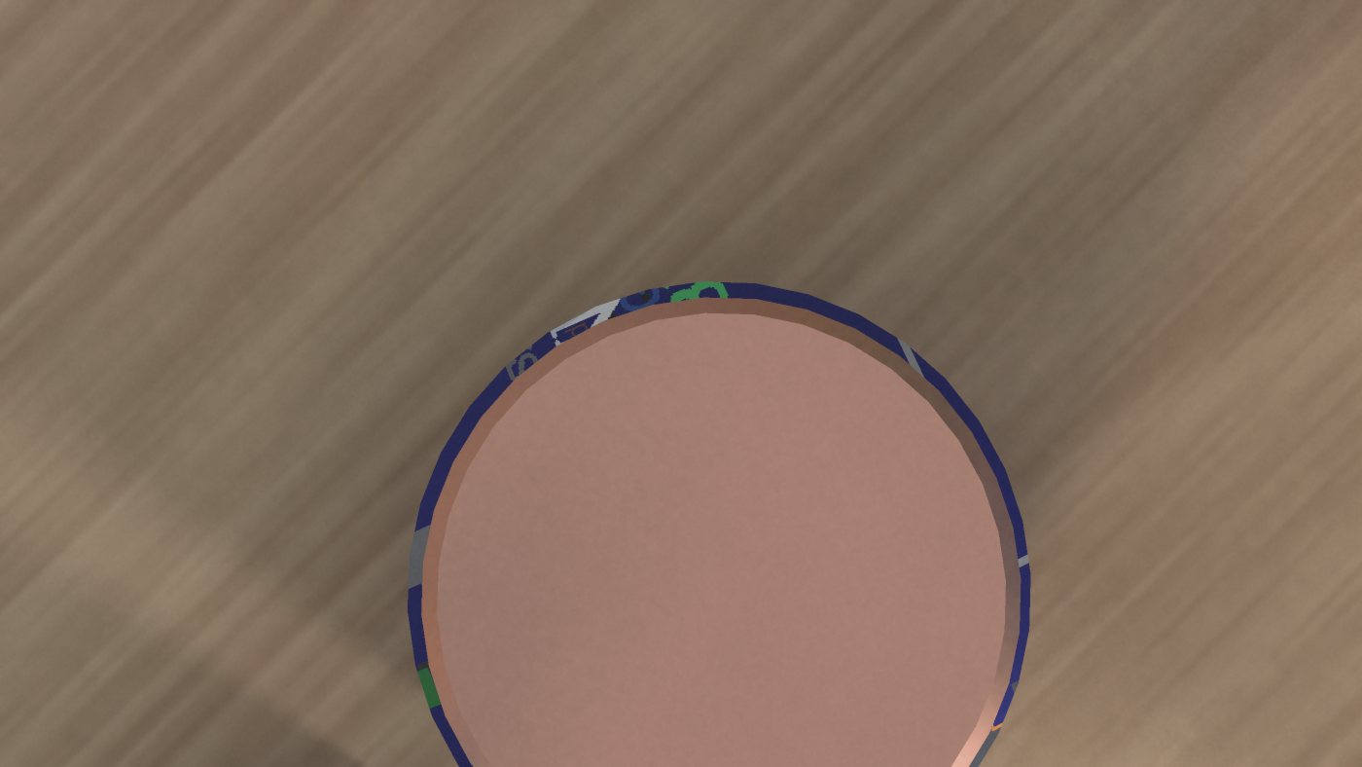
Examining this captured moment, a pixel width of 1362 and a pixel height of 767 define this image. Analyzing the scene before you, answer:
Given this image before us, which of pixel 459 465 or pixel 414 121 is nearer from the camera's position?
pixel 459 465

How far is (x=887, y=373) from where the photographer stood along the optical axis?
39.7 centimetres

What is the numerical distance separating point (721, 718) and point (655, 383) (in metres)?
0.04

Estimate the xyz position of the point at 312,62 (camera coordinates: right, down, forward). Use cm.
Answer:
(-5.6, -4.9, 50.9)

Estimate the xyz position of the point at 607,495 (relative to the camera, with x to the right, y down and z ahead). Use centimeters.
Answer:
(-0.9, 1.3, 39.6)

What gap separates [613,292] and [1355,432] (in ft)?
0.38

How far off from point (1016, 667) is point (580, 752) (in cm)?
5.8

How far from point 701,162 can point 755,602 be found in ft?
0.42

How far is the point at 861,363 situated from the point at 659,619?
3.9 cm

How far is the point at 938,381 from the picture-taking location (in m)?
0.42

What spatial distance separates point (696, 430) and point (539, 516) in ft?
0.07

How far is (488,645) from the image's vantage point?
396mm

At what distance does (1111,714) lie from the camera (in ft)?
1.66

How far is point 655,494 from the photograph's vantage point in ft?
1.30

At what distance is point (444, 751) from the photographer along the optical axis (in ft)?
1.66

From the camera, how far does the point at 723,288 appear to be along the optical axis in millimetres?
416

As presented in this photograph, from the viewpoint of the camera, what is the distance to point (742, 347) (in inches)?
15.63

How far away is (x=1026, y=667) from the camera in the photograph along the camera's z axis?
19.91 inches

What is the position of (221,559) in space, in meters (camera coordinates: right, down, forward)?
(-0.070, 0.027, 0.506)

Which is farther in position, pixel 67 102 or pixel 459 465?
pixel 67 102

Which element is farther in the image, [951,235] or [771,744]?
[951,235]
